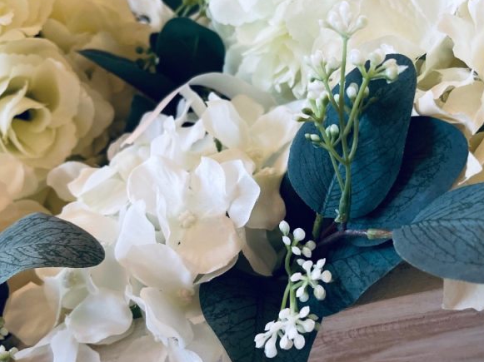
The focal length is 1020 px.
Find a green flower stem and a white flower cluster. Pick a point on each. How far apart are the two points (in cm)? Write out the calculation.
Green flower stem: at (343, 139), depth: about 35.0 cm
White flower cluster: at (156, 251), depth: about 35.8 cm
Gap in the image plane: about 7.6 cm
Depth gap = 35.8 - 35.0 = 0.8 cm
Total distance = sqrt(gap in the image plane^2 + depth gap^2) = sqrt(7.6^2 + 0.8^2) = 7.6 cm
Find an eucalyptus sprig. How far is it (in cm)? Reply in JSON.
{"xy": [381, 215], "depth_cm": 36.1}
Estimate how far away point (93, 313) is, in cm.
38.3
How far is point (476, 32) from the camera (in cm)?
35.4
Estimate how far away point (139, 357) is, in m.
0.377
